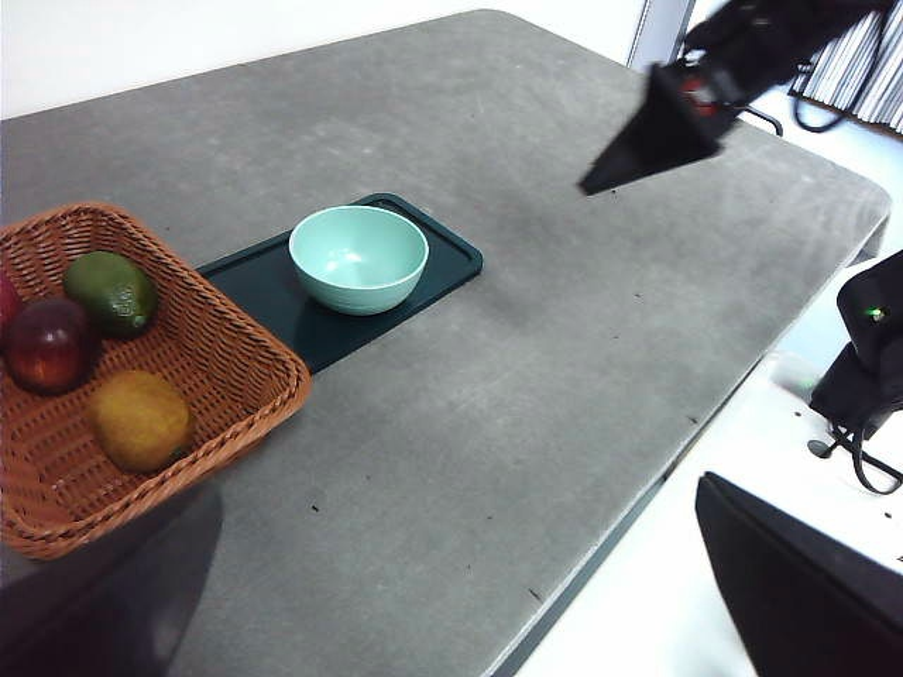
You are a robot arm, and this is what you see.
Could you estimate how far the dark red-purple fruit at pixel (48,344) is from the fingertips of the gripper? ~42.3 cm.
Please report the distance between the lens and the wicker basket at pixel (212,353). ~49.1 cm.
Is the orange-brown fruit at pixel (137,418) less than 60 cm from where the fingers end? Yes.
What's the left-right separation from the fingertips to the wicker basket at pixel (212,353)? 19.2 cm left.
